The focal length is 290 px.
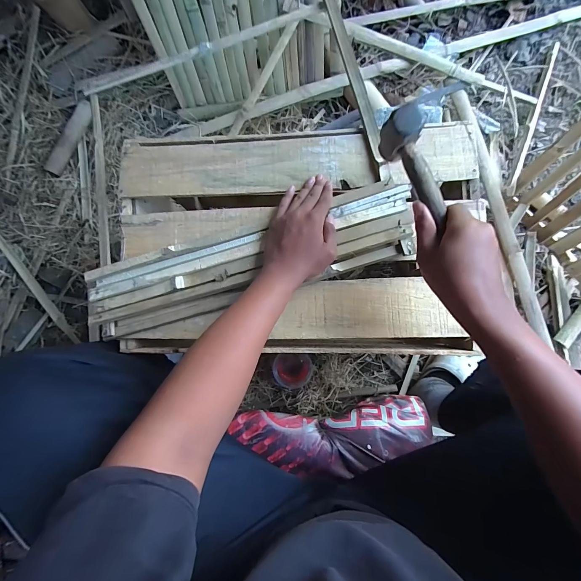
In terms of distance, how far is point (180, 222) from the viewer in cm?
49.7

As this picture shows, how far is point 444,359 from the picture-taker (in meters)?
0.686

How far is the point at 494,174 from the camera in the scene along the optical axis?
2.394 ft

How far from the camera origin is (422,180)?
33.0 centimetres

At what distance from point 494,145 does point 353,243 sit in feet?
1.978

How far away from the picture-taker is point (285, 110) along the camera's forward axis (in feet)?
2.900

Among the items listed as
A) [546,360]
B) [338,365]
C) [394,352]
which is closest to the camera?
[546,360]

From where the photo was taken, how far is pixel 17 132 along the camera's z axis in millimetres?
896

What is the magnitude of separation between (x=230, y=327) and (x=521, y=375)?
295 mm

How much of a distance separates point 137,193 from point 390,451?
61.9 centimetres

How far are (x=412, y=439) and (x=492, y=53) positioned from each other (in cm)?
104.1

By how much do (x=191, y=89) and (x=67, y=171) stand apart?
1.487ft

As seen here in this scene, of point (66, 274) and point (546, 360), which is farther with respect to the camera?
point (66, 274)

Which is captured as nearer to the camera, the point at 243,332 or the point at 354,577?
the point at 354,577

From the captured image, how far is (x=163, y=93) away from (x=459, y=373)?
3.681ft

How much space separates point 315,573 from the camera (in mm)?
237

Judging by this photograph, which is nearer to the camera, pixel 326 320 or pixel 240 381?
pixel 240 381

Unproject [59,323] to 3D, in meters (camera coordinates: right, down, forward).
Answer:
(-0.657, 0.095, 0.834)

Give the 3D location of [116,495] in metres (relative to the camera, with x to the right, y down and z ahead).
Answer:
(-0.126, 0.148, 0.212)

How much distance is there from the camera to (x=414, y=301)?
17.74 inches

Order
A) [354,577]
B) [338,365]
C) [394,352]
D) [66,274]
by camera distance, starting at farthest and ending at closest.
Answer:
1. [66,274]
2. [338,365]
3. [394,352]
4. [354,577]

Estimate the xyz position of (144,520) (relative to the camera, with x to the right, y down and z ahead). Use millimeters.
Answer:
(-103, 163, 208)

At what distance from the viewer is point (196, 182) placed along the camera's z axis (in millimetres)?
508
